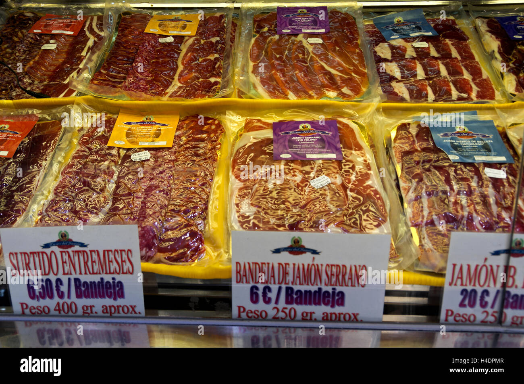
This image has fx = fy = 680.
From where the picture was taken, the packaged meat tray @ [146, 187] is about 101cm away.
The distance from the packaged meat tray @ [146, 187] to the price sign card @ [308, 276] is 30cm.
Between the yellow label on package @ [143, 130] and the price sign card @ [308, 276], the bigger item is the price sign card.
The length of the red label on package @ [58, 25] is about 10cm.
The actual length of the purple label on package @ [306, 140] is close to 10cm.
